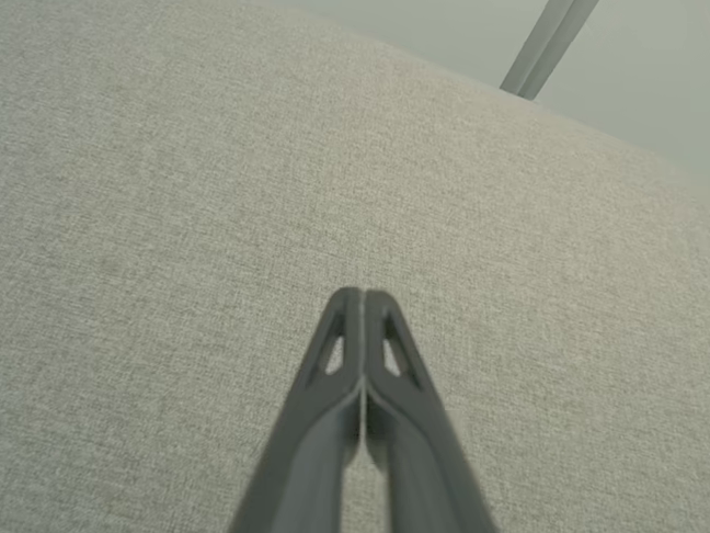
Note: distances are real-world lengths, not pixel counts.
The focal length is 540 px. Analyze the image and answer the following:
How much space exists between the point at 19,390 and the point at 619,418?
0.791 feet

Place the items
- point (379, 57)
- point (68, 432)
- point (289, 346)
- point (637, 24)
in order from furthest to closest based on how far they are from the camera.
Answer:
1. point (637, 24)
2. point (379, 57)
3. point (289, 346)
4. point (68, 432)

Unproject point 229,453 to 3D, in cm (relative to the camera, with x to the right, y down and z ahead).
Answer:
(-4.3, 6.3, 17.7)

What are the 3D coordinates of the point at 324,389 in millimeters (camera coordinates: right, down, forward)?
(-4, 17, 76)

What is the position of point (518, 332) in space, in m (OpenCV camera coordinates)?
(0.076, 0.031, 0.254)

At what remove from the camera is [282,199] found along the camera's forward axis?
0.848ft

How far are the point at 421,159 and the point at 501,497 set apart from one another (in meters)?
0.195

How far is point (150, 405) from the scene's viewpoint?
0.583ft

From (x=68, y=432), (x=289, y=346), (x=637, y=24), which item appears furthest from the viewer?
(x=637, y=24)

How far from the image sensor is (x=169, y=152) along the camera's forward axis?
9.98 inches

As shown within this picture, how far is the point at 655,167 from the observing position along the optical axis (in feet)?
1.485

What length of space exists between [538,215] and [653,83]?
57.9 cm

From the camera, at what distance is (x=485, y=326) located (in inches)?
9.83

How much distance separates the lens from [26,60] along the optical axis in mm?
269

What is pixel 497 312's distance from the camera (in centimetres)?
25.9

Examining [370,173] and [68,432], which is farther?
[370,173]

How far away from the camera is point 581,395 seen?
24.2 centimetres

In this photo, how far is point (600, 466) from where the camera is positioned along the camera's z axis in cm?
22.3

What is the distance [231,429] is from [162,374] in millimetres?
31

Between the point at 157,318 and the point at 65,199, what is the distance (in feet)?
0.226

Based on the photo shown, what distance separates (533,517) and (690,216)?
299 mm

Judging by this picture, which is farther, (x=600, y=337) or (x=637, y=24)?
(x=637, y=24)

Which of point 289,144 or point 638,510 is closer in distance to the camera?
point 638,510
